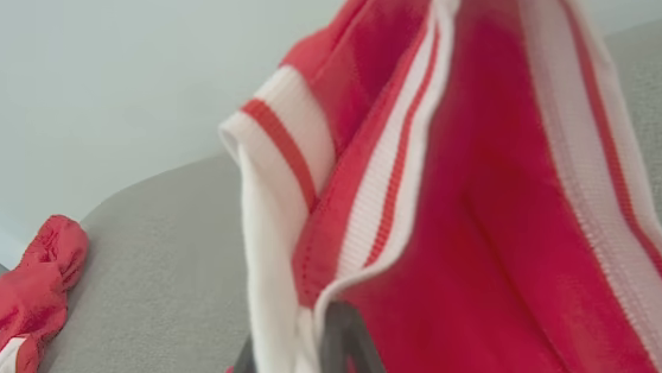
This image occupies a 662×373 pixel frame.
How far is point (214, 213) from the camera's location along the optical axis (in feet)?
1.53

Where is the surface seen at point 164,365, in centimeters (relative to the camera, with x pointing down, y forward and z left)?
(10.9, 34.8, 10.3)

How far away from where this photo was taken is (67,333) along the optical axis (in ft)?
1.51

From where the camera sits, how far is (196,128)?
0.76 metres

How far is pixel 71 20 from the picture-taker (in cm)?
71.2

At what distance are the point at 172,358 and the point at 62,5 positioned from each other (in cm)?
50.7

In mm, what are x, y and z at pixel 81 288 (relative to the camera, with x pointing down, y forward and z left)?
(90, 516, 223)

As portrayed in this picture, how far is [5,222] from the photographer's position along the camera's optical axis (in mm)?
1092

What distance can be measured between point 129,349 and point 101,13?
0.44 meters

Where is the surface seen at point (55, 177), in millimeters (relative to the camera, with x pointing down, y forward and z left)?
(-13, 939, 433)

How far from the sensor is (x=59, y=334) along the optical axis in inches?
18.40

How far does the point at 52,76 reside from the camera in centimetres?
78.3

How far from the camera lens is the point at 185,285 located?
40.3cm

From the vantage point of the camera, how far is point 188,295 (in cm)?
39.1
